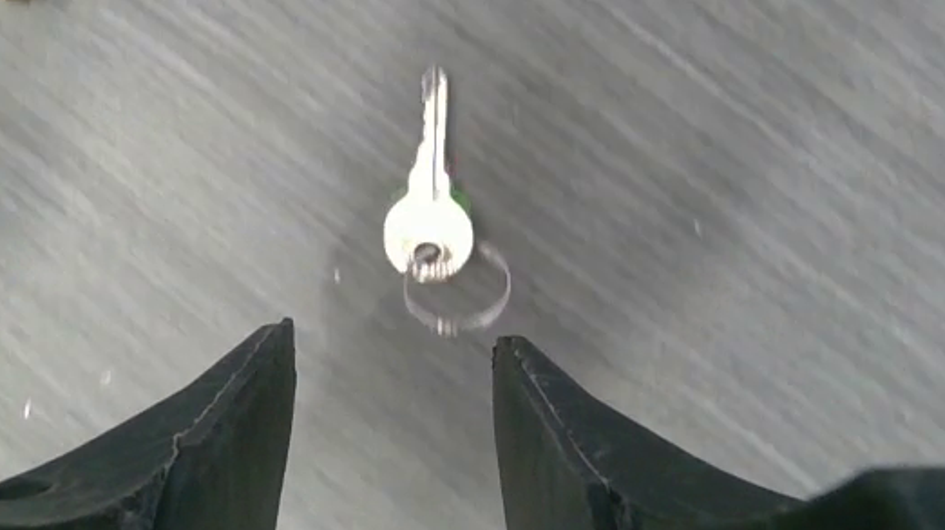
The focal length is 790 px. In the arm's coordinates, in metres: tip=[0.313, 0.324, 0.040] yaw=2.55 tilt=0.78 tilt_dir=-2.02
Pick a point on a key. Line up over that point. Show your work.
Key: at (431, 236)
Spot straight below the gripper: (403, 320)
Offset right in the picture ≈ 0.007 m
Offset up in the picture ≈ 0.019 m
Picture right, in the arm's axes = (cos(yaw), sin(yaw)) = (cos(2.55), sin(2.55)) = (-0.830, 0.558)
Picture up, in the arm's axes = (-sin(yaw), cos(yaw)) = (-0.558, -0.830)
Move = offset right × picture right + offset up × picture up = 0.007 × (-0.830, 0.558) + 0.019 × (-0.558, -0.830) = (-0.016, -0.012) m
Target = tip + move = (0.313, 0.324) + (-0.016, -0.012) = (0.297, 0.312) m
Distance to move = √((-0.016)² + (-0.012)²) = 0.02000 m
Lined up before moving (within 0.02 m)? 0.02000 ≥ 0.02, so no
